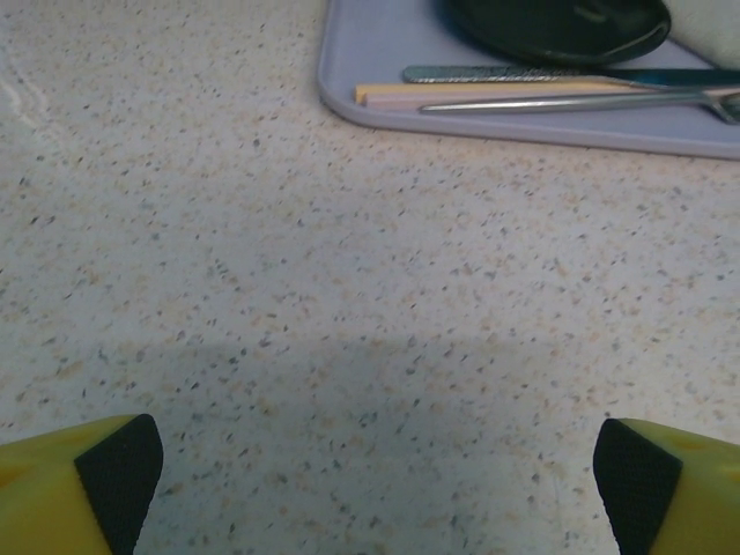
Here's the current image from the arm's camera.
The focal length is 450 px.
* **camera range to point 608,406:** 158 mm
* **foreground pick, point 659,310 vs point 356,436:** point 356,436
* **point 28,252 minus point 300,398 depth:** 26 mm
